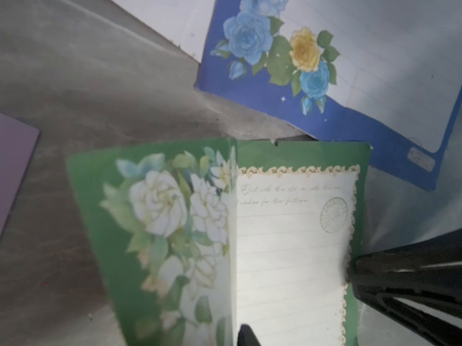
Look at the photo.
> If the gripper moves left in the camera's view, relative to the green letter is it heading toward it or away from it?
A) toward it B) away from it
B)
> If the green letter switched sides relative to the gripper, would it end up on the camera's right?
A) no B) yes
A)
